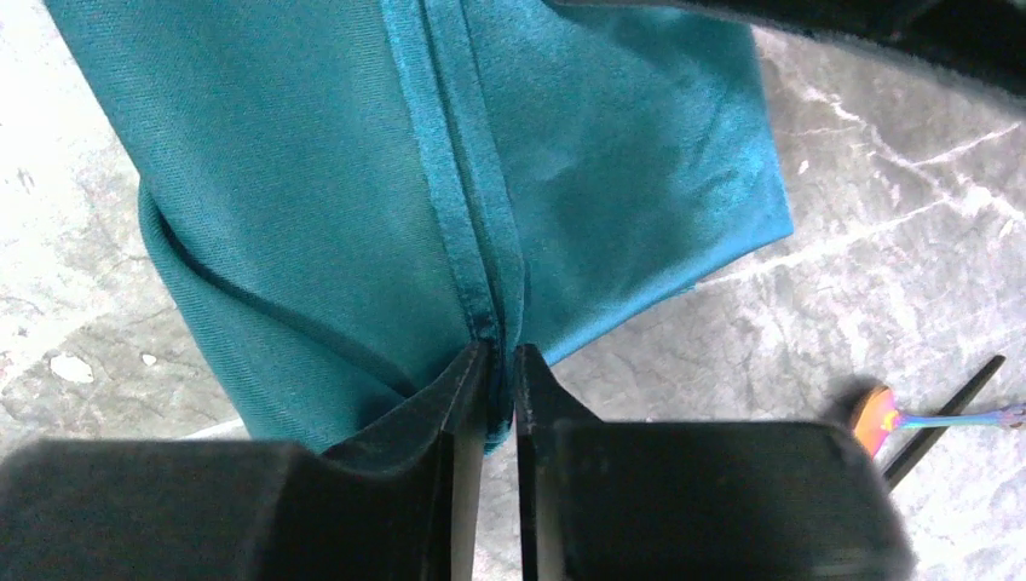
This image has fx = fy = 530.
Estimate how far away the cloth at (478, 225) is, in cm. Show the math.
True span ≈ 17.9 cm
Opposite edges: (142, 225), (790, 225)
Span in the image = 790 - 142 = 648 px
Distance = focal length · true span / span in the image = 530 · 17.9 / 648 = 14.6 cm
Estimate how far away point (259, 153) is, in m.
0.117
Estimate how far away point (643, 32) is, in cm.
14.4
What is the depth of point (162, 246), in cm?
11.4
